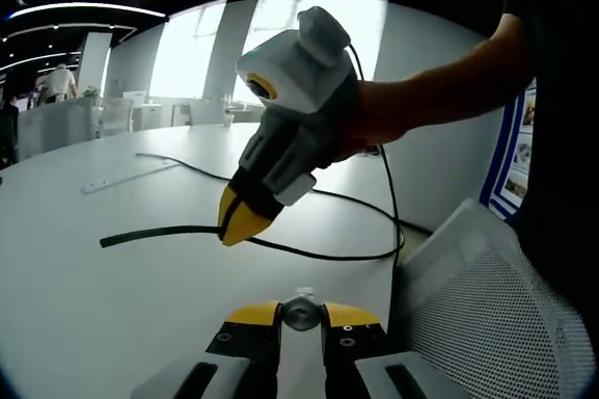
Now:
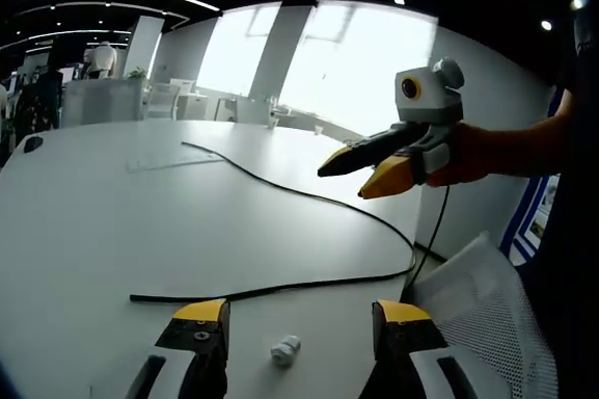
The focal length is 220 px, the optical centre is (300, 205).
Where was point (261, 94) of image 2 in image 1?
[214, 93]
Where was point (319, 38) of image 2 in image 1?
[267, 29]
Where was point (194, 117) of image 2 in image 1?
[150, 127]
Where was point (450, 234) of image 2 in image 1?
[424, 204]
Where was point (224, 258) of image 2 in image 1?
[193, 270]
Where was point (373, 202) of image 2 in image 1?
[343, 184]
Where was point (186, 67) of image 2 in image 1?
[137, 78]
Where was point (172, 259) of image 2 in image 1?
[138, 281]
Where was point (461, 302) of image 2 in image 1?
[461, 272]
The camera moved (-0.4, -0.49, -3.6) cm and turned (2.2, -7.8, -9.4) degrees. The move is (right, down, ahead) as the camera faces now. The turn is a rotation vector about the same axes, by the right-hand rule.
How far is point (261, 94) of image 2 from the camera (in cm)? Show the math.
Same point in image 1: (214, 93)
Lens distortion: too large to triangulate
Estimated depth ≈ 317.2 cm
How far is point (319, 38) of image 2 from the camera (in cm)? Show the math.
Same point in image 1: (267, 29)
Lens distortion: too large to triangulate
Estimated depth ≈ 252.6 cm
